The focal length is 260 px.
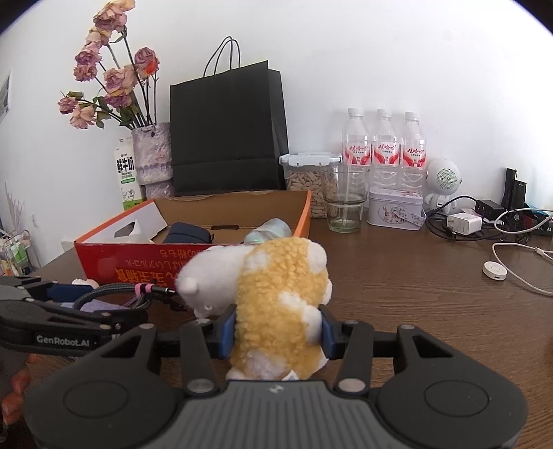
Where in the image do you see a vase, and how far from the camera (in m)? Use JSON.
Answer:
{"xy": [152, 155], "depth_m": 0.538}

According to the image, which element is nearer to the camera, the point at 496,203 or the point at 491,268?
the point at 491,268

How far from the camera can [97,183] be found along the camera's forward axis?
776 millimetres

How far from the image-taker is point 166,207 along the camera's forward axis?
1.627 feet

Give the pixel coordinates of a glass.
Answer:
[346,200]

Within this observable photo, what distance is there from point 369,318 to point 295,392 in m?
0.206

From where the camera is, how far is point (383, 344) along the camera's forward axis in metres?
0.087

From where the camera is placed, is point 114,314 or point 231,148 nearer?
point 114,314

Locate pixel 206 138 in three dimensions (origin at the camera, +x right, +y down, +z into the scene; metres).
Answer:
(-0.153, -0.238, 0.499)

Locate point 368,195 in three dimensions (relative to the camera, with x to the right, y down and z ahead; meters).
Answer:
(0.167, -0.100, 0.445)

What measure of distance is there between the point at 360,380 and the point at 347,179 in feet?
1.402

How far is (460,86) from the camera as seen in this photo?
387 mm

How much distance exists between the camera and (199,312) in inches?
6.63

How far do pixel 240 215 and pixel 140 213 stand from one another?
200mm

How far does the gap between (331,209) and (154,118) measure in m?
0.492

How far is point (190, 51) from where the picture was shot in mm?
506

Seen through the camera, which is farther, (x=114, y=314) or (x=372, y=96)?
(x=372, y=96)

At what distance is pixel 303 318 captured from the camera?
11.5 centimetres

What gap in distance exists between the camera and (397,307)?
0.806 ft
